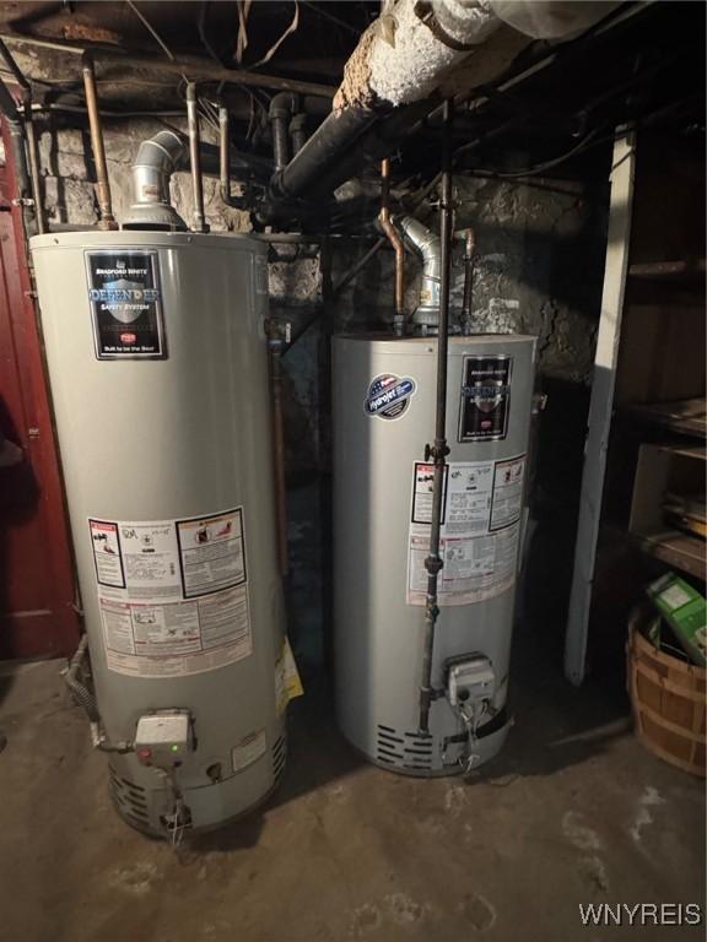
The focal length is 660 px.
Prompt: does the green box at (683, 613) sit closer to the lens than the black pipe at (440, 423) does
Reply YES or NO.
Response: NO

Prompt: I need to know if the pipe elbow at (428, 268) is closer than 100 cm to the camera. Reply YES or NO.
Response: NO

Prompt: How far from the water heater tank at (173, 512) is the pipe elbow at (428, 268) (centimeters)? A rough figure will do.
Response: 86

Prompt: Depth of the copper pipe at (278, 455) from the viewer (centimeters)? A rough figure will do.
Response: 156

